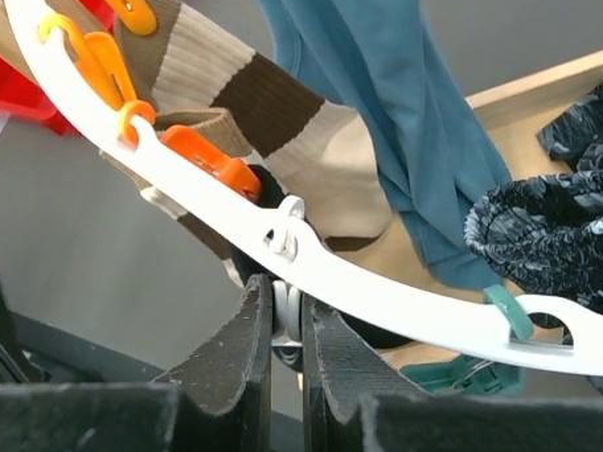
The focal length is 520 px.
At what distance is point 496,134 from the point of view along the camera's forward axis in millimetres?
531

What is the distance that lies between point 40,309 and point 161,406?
714 mm

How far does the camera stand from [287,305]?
0.123 m

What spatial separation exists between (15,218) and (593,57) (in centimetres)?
75.6

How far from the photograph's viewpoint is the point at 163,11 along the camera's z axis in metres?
0.229

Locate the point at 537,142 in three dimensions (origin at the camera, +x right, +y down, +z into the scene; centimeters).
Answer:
(23.6, -8.4, 51.2)

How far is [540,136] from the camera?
0.506 m

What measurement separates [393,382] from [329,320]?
32 millimetres

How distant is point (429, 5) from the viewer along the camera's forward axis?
63.5cm

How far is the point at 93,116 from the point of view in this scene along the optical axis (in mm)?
163

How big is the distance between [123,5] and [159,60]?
27mm

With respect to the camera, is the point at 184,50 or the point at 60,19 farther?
the point at 184,50

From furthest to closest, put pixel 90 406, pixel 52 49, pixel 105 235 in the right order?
pixel 105 235 → pixel 52 49 → pixel 90 406

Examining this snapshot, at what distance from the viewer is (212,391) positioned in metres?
0.073

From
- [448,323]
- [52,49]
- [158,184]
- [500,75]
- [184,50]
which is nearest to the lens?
[448,323]

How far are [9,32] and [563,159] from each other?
18.12 inches

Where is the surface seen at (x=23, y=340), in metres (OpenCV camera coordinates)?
(-0.352, 0.145, 0.654)

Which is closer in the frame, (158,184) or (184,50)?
(158,184)

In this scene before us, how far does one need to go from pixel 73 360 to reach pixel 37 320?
0.287 feet

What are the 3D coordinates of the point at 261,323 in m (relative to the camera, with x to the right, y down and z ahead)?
(-0.008, 0.020, 0.106)

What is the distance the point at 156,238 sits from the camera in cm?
64.0

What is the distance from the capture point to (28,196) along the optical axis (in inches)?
29.83

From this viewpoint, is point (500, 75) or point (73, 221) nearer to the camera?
point (500, 75)
